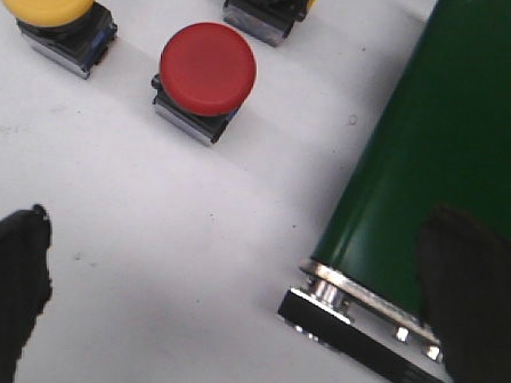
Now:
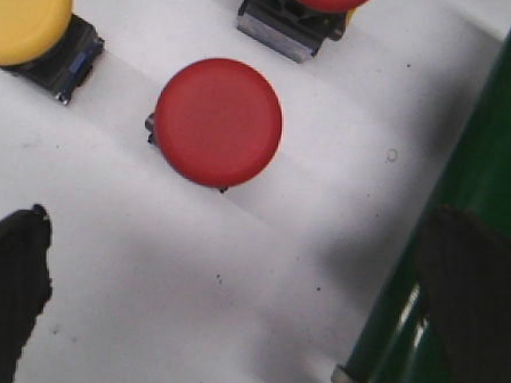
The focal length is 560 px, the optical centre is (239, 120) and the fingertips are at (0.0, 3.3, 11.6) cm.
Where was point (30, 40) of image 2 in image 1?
[65, 9]
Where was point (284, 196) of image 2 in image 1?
[264, 152]
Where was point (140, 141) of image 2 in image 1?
[146, 108]
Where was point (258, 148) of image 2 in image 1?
[238, 86]
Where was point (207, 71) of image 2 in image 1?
[198, 31]
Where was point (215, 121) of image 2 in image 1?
[205, 66]
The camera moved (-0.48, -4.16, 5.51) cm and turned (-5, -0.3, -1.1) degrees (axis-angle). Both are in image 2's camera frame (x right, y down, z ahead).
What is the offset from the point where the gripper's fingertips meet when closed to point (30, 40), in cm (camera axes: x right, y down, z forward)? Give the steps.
Match in image 1: (65, 9)
Lens distortion: small
Without the rotation = (65, 9) rotated by (5, 0.3, 1.1) degrees = (67, -46)
Parallax in y = -46 - 40 = -86 px
Pixels from centre = -46 - 120 = -166 px
Depth = (focal length * move down - pixels from centre * move ahead) / parallax = (560 * (-4.16) - (-166) * 5.51) / (-86) = (-2329.6 - (-914.66)) / (-86) = -1414.94 / (-86) = 16.5 cm
Right of the camera = (x - centre x) * depth / focal length = (30 - 239) * 16.5 / 560 = -6.2 cm
Down from the camera = (y - centre y) * depth / focal length = (40 - 120) * 16.5 / 560 = -2.4 cm
Offset = (right, down, depth) - fingertips = (-6.2, -2.4, 16.5) - (0.0, 3.3, 11.6) = (-6.2, -5.7, 4.9) cm
If I closed now, would that point be between the fingertips? no
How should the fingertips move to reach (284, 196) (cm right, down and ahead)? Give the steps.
Match in image 1: (264, 152)
Lens distortion: small
Without the rotation = (264, 152) rotated by (5, 0.3, 1.1) degrees = (267, 104)
Parallax in y = 104 - 196 = -92 px
Pixels from centre = 104 - 120 = -16 px
Depth = (focal length * move down - pixels from centre * move ahead) / parallax = (560 * (-4.16) - (-16) * 5.51) / (-92) = (-2329.6 - (-88.16)) / (-92) = -2241.44 / (-92) = 24.4 cm
Right of the camera = (x - centre x) * depth / focal length = (284 - 239) * 24.4 / 560 = 2.0 cm
Down from the camera = (y - centre y) * depth / focal length = (196 - 120) * 24.4 / 560 = 3.3 cm
Offset = (right, down, depth) - fingertips = (2.0, 3.3, 24.4) - (0.0, 3.3, 11.6) = (2.0, 0.0, 12.8) cm
If I closed now, would that point be between the fingertips? no
